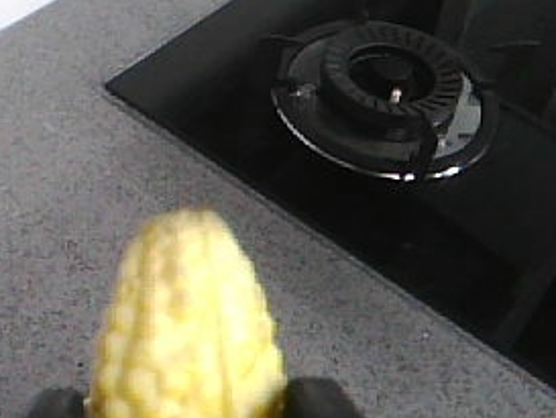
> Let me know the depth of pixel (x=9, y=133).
Approximately 69.8 centimetres.
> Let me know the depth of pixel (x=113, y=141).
Approximately 70.8 centimetres.
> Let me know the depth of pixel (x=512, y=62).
Approximately 83.4 centimetres.
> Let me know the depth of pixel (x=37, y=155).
Approximately 68.8 centimetres.
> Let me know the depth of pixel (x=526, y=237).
Approximately 70.5 centimetres.
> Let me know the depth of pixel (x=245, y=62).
Approximately 78.1 centimetres.
